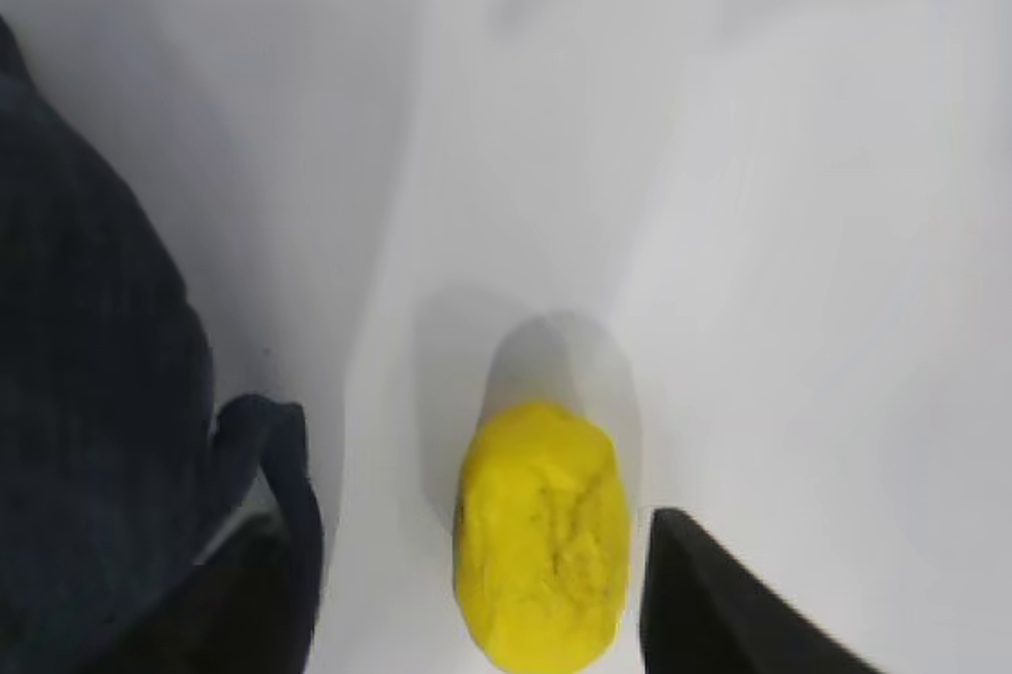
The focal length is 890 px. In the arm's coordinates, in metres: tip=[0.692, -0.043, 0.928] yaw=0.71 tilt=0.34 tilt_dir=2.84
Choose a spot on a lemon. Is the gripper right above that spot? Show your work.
Lemon: at (545, 533)
Spot straight below the gripper: (532, 423)
Error right in the picture ≈ 0.005 m
Error up in the picture ≈ -0.025 m
Picture right, in the arm's axes = (cos(yaw), sin(yaw)) = (cos(0.71), sin(0.71)) = (0.758, 0.652)
Picture up, in the arm's axes = (-sin(yaw), cos(yaw)) = (-0.652, 0.758)
Move = error right · picture right + error up · picture up = 0.005 · (0.758, 0.652) + (-0.025) · (-0.652, 0.758) = (0.020, -0.016) m
New position = tip + move = (0.692, -0.043) + (0.020, -0.016) = (0.712, -0.059) m
Length of the move = √(0.020² + (-0.016)²) = 0.026 m
Lined up (within 0.02 m)? 0.026 ≥ 0.02, so no
